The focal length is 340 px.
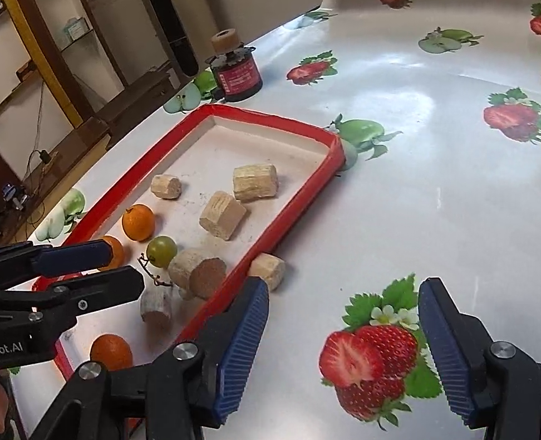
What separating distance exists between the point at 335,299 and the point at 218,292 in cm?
7.7

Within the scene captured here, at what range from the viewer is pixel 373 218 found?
0.247m

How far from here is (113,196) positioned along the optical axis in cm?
35.3

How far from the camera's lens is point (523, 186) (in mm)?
210

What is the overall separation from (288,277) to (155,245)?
11.7 centimetres

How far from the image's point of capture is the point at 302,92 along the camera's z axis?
0.394 meters

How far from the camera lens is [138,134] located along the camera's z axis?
0.442m

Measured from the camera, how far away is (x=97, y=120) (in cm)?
183.1

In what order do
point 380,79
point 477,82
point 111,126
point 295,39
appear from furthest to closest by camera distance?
1. point 111,126
2. point 295,39
3. point 380,79
4. point 477,82

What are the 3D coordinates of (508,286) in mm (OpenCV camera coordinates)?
(147, 45, 174)

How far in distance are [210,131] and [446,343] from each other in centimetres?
37.2

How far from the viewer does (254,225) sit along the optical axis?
28.2 cm

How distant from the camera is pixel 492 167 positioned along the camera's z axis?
9.08 inches

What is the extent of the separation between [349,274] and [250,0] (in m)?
1.957

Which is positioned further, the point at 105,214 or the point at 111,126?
the point at 111,126

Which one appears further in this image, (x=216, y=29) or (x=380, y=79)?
(x=216, y=29)

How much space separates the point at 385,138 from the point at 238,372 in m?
0.263

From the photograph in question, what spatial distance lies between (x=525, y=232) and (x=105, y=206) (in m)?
0.393

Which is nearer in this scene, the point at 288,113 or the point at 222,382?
the point at 222,382

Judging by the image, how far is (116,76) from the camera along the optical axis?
6.007ft

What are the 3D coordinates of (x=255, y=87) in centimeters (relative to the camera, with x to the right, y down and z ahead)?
(-2.5, -17.3, 42.9)

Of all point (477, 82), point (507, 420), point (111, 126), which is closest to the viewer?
point (507, 420)

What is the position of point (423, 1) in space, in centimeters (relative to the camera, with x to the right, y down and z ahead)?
(23.7, -36.3, 43.9)
